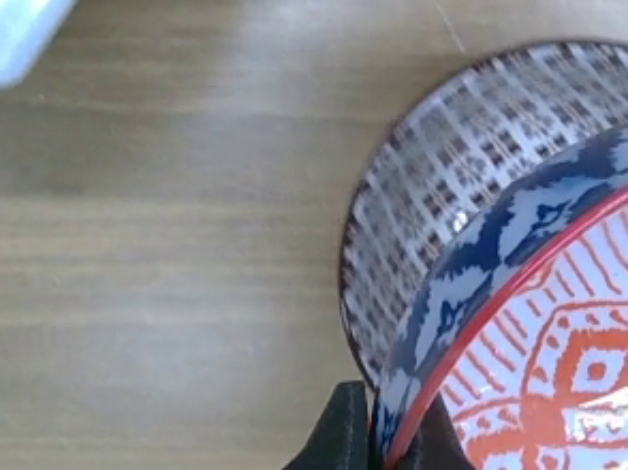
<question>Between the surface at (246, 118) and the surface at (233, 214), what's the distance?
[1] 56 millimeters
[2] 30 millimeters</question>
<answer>2</answer>
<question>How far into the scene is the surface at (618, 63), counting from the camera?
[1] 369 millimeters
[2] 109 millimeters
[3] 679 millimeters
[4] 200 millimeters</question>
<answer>4</answer>
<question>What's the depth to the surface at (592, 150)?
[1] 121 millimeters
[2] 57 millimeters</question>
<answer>1</answer>
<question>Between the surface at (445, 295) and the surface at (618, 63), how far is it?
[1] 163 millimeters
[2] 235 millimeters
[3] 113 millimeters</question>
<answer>3</answer>
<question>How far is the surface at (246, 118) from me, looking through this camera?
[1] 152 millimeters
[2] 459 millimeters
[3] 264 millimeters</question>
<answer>3</answer>
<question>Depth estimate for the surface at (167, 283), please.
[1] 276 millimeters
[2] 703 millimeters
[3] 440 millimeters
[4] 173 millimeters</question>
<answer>1</answer>
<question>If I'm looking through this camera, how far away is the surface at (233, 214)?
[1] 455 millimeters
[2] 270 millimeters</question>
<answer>2</answer>
